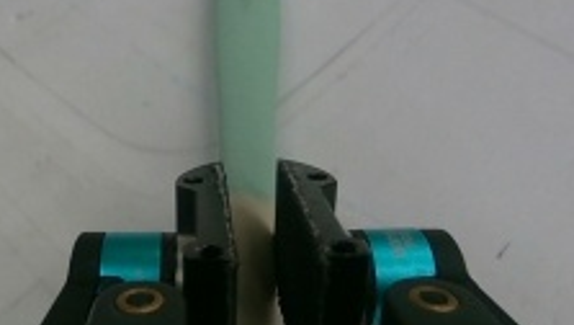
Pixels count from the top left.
The distance between the lens and the mint-green handle at (248, 37) is 14 centimeters.
From the lens, pixel (263, 78) is about 14 centimeters away.
From the lens, pixel (106, 266) is about 8 centimeters away.
Pixel (268, 168) has a depth from the camera of 11 centimeters.
In the real scene, pixel (263, 78) and pixel (438, 24) are separated by 5 centimeters, point to point.
